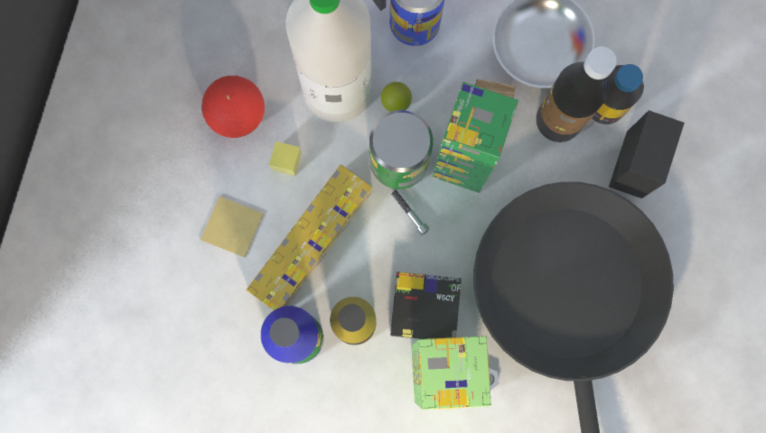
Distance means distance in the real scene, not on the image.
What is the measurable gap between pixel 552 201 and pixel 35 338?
2.158 feet

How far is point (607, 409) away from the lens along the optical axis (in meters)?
1.137

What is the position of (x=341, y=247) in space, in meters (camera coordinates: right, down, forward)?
(-0.051, 0.039, 1.168)

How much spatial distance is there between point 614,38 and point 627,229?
254 mm

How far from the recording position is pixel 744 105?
47.26 inches

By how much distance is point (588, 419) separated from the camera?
1.083 meters

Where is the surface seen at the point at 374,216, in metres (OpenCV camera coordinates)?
(-0.011, 0.001, 1.174)

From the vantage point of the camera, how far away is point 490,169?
104.3cm

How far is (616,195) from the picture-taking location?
113.4cm

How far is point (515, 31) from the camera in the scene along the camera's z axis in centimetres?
121.0

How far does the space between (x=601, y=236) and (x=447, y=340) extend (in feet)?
1.077

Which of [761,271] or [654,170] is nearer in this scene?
[654,170]

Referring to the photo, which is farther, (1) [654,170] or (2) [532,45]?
(2) [532,45]

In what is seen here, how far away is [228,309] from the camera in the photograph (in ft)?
3.786

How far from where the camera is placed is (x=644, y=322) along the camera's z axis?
3.720 ft

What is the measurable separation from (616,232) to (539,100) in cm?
19.4

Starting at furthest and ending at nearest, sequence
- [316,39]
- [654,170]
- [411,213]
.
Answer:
1. [411,213]
2. [654,170]
3. [316,39]

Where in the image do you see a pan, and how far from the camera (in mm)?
[574,285], 1157 mm
